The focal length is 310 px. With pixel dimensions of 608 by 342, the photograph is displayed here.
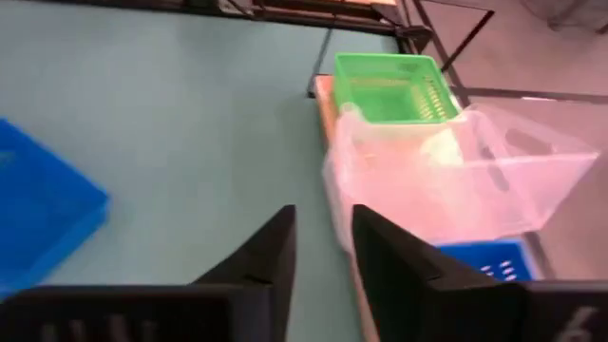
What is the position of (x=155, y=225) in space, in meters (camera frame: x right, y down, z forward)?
(-0.160, 0.060, 0.337)

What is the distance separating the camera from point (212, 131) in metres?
0.407

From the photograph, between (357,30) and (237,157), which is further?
(357,30)

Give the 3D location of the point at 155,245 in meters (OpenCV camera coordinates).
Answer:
(-0.156, 0.080, 0.328)

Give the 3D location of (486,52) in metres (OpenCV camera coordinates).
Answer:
(1.111, -0.707, 1.853)

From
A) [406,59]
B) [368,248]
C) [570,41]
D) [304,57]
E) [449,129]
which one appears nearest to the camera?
[368,248]

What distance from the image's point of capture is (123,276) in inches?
12.09

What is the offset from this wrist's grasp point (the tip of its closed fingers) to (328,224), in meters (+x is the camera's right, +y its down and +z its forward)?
(0.021, 0.049, 0.275)

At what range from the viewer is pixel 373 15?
22.94 inches

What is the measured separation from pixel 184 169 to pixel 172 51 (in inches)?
7.65

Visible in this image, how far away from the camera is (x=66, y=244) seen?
274 millimetres

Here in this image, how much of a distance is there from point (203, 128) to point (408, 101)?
296mm

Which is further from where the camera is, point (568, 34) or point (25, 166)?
point (568, 34)

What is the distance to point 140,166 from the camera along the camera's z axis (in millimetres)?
363

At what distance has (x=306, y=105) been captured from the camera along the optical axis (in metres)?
0.464

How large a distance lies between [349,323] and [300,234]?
4.34 inches

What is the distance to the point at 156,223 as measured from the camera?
338 mm

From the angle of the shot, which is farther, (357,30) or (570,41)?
(570,41)

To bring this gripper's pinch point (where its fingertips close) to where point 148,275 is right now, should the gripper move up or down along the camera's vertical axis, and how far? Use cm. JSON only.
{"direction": "down", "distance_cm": 8.9}

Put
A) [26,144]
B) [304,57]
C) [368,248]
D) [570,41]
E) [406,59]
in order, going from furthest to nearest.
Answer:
1. [570,41]
2. [304,57]
3. [406,59]
4. [26,144]
5. [368,248]

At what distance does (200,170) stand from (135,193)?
0.076m

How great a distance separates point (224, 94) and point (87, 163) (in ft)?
0.620

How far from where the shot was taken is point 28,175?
326mm

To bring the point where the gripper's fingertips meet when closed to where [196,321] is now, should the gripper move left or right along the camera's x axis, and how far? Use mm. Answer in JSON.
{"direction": "left", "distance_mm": 23}

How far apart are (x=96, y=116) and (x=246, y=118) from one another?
0.183 meters

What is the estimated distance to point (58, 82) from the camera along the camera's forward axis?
15.25 inches

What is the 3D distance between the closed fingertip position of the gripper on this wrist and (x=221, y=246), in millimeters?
262
